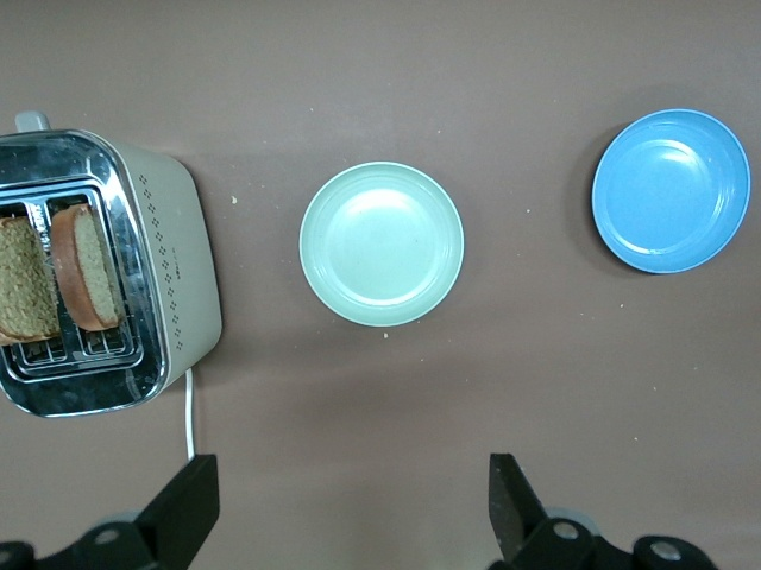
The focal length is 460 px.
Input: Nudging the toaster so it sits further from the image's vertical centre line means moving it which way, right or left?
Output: left
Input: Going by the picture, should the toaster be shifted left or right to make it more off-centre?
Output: left
